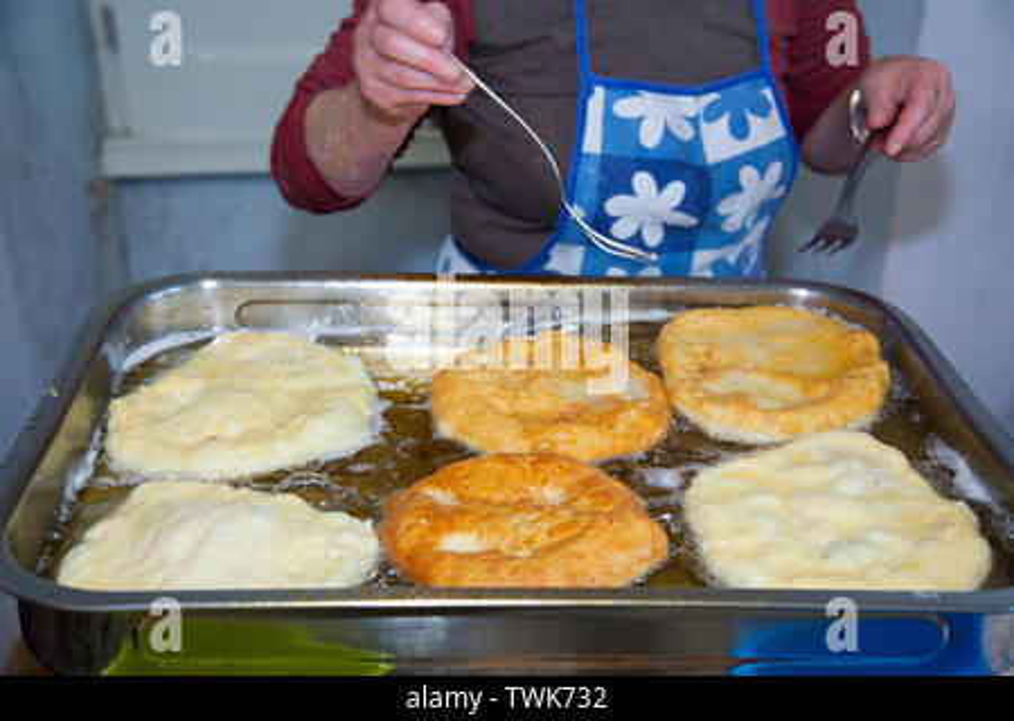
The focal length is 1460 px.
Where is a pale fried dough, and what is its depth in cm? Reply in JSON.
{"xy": [832, 521], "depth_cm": 86.0}
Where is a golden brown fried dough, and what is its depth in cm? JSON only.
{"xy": [521, 526], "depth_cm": 84.3}
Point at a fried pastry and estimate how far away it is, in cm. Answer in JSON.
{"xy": [219, 541], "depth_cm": 82.2}
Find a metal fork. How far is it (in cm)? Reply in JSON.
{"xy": [559, 179], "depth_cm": 105.9}
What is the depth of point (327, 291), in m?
1.056
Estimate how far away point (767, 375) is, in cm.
100.7
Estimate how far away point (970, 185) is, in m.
1.298
